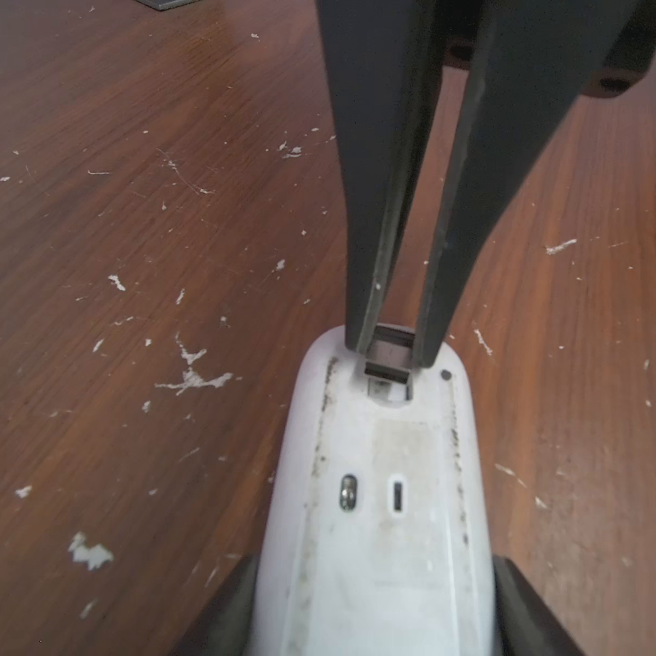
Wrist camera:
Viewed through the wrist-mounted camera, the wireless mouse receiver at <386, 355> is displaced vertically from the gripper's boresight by 4 cm up.
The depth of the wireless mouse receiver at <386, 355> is 11 cm.
